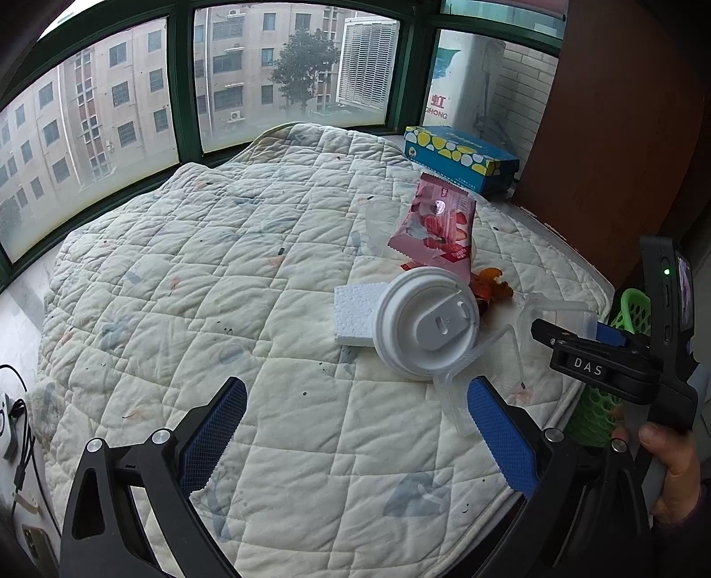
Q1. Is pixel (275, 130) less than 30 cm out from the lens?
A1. nope

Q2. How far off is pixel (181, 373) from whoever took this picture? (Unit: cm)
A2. ~20.2 cm

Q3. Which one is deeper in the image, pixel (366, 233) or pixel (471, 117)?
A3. pixel (471, 117)

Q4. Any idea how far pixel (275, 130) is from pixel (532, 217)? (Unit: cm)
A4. ~59.1 cm

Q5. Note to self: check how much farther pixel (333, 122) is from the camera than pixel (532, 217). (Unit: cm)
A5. ~18.9 cm

